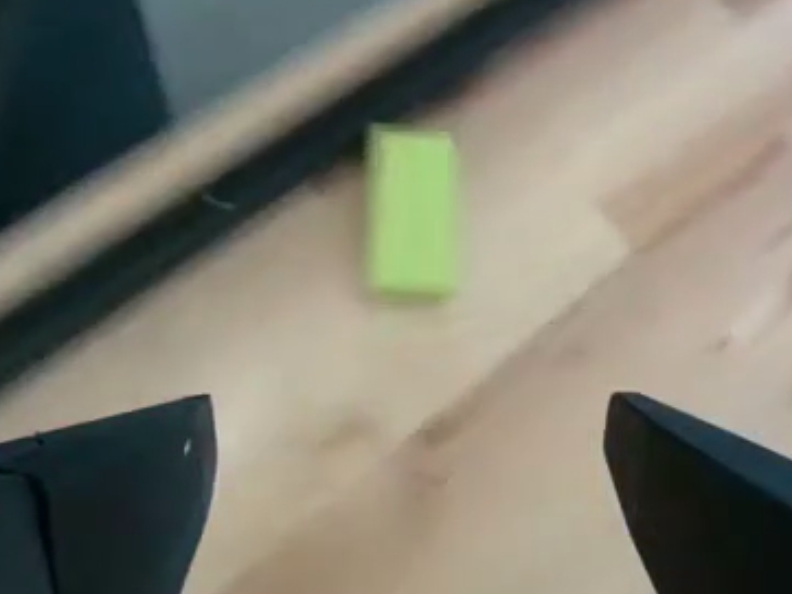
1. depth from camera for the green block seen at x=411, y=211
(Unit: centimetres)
Somewhere near 26.3 cm.
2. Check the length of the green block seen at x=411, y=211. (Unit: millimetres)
It's 68 mm long.
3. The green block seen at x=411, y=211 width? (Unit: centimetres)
About 3.4 cm, judging by the image.
